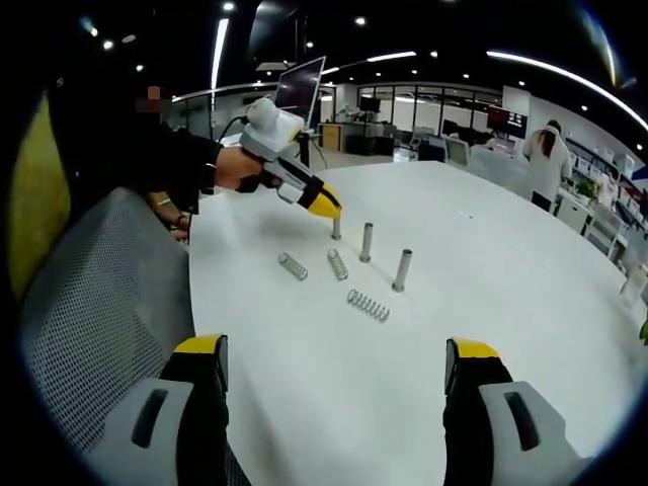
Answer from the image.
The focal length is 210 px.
Q1. depth from camera for the point at (284, 357)
[inches] No need to be exact.
A1. Around 7 inches.

Q2. Distance of the point at (284, 357) relative to the point at (243, 301), in inches? No need to be exact.
A2. The distance is about 4 inches.

Q3. Say the depth of the point at (278, 193). [inches] No need to be exact.
A3. Estimated at 11 inches.

